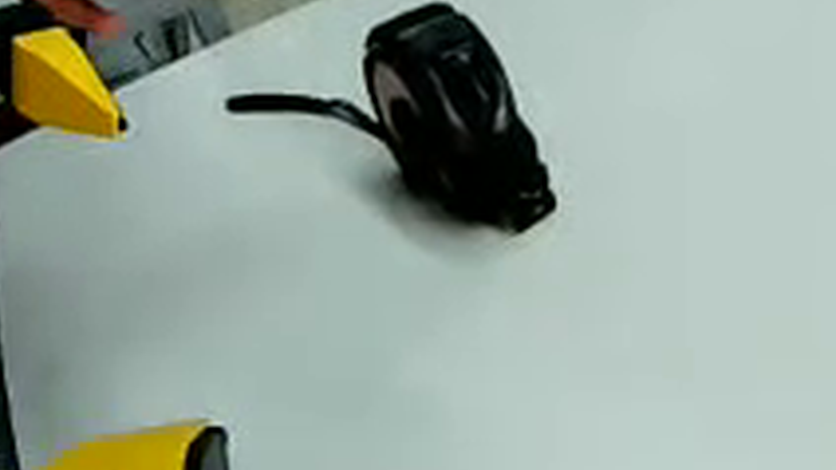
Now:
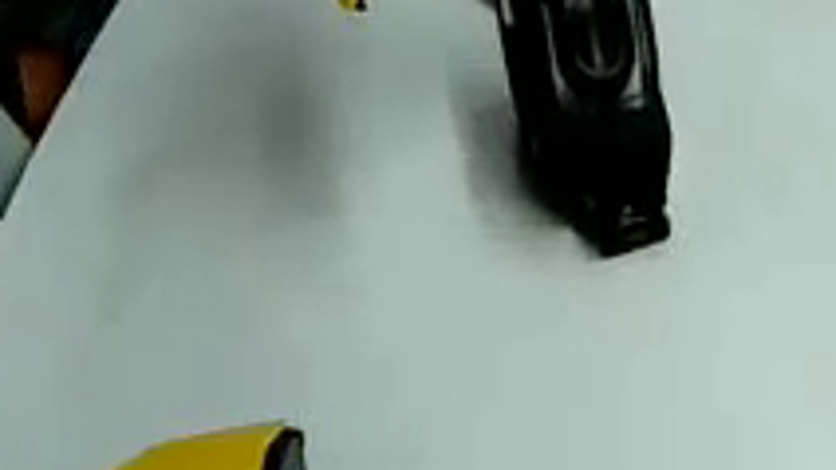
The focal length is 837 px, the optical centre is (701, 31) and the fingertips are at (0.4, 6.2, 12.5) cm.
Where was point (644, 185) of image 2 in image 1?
[532, 172]
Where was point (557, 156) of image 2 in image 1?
[465, 177]
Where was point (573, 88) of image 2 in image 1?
[467, 121]
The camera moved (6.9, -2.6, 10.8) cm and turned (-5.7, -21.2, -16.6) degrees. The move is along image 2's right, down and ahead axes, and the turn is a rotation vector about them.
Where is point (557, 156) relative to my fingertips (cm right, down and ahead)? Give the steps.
Same point in image 1: (465, 177)
Lens distortion: small
Without the rotation = (465, 177) rotated by (5.7, 21.2, 16.6) degrees = (759, 63)
Shift in x = 759 − 557 = 202 px
Pixels from centre = 759 − 701 = 58 px
Depth = (focal length × move right − pixels from centre × move ahead) ÷ shift = (837 × 6.9 − 58 × 10.8) ÷ 202 = (5775.3 − 626.4) ÷ 202 = 5148.9 ÷ 202 = 25.5 cm
Right of the camera = (x − centre x) × depth ÷ focal length = (557 − 701) × 25.5 ÷ 837 = -4.4 cm
Down from the camera = (y − centre y) × depth ÷ focal length = (156 − 31) × 25.5 ÷ 837 = 3.8 cm
Offset = (right, down, depth) − fingertips = (-4.4, 3.8, 25.5) − (0.4, 6.2, 12.5) = (-4.8, -2.4, 13.0) cm
Between the fingers? no
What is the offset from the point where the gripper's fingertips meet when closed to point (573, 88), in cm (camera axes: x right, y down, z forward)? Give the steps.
Same point in image 1: (467, 121)
Lens distortion: small
Without the rotation = (467, 121) rotated by (5.7, 21.2, 16.6) degrees = (776, 12)
Shift in x = 776 − 573 = 203 px
Pixels from centre = 776 − 701 = 75 px
Depth = (focal length × move right − pixels from centre × move ahead) ÷ shift = (837 × 6.9 − 75 × 10.8) ÷ 203 = (5775.3 − 810) ÷ 203 = 4965.3 ÷ 203 = 24.5 cm
Right of the camera = (x − centre x) × depth ÷ focal length = (573 − 701) × 24.5 ÷ 837 = -3.7 cm
Down from the camera = (y − centre y) × depth ÷ focal length = (88 − 31) × 24.5 ÷ 837 = 1.7 cm
Offset = (right, down, depth) − fingertips = (-3.7, 1.7, 24.5) − (0.4, 6.2, 12.5) = (-4.1, -4.5, 12.0) cm
Between the fingers? no
